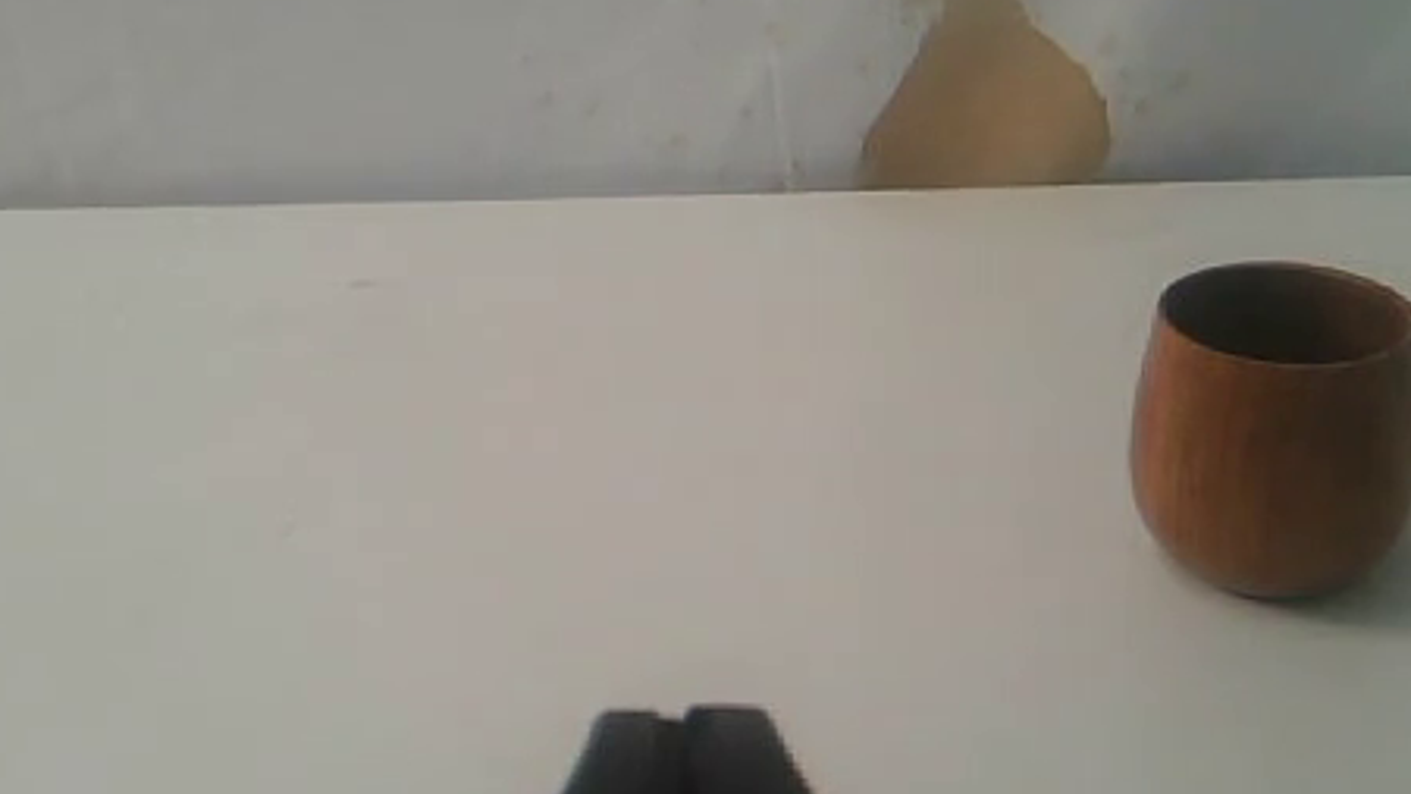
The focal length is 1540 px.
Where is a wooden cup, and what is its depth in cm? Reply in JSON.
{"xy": [1280, 381], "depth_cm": 38.1}
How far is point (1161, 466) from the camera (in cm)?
41.5
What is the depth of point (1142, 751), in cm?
37.6
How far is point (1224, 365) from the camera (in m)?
0.387
